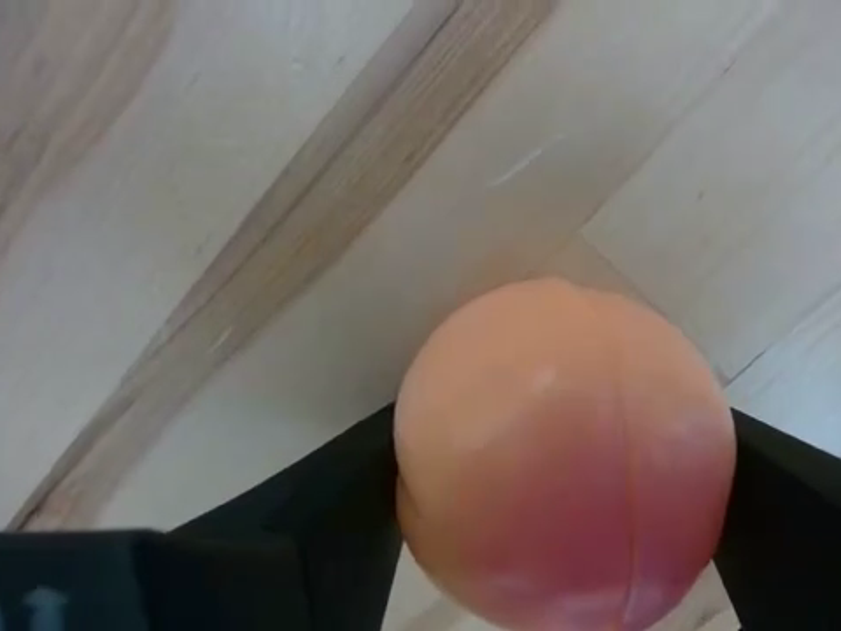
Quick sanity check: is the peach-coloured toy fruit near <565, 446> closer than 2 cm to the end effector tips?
No
